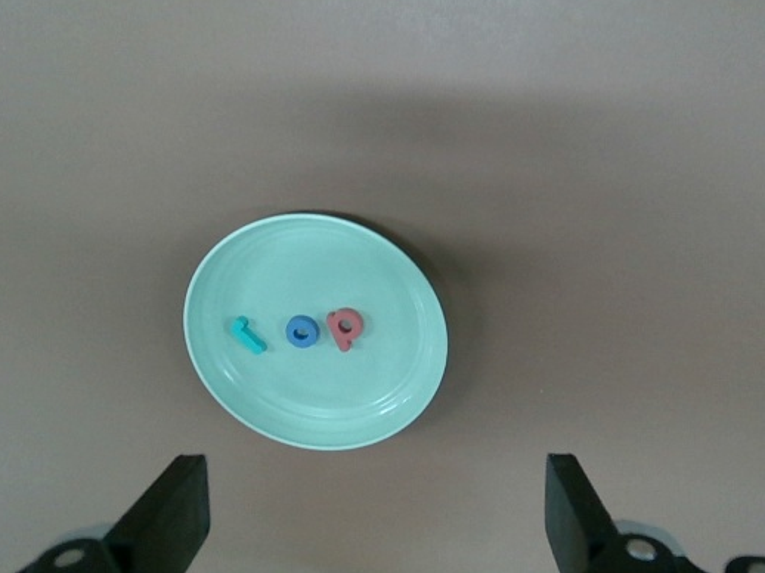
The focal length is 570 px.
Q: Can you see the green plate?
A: yes
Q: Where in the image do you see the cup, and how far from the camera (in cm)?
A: cup not found
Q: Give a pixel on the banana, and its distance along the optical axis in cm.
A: banana not found
